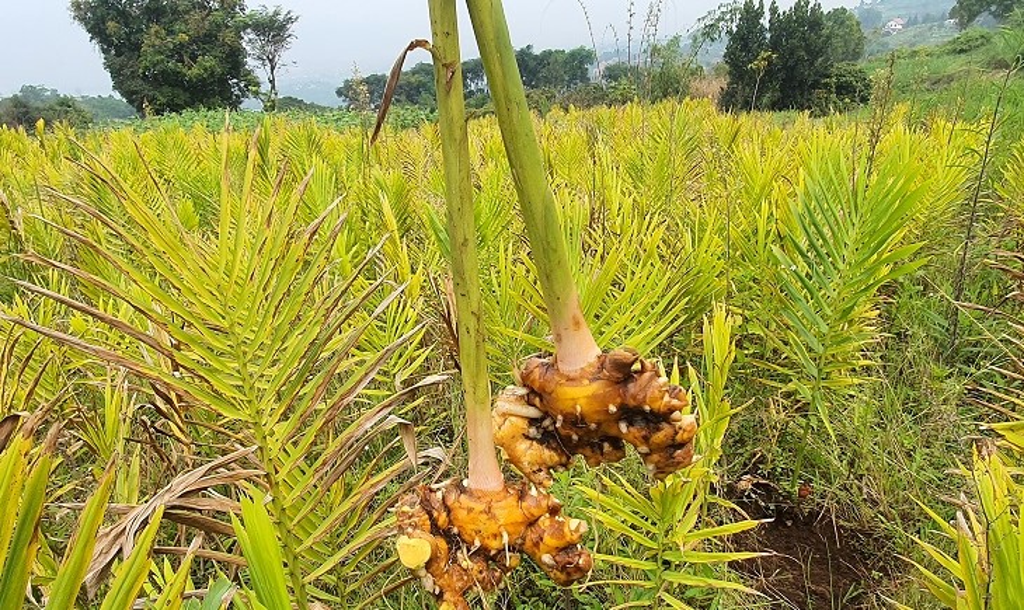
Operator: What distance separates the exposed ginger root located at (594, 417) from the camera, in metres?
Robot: 0.66 m.
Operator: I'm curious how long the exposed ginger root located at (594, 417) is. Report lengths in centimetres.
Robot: 16 cm.
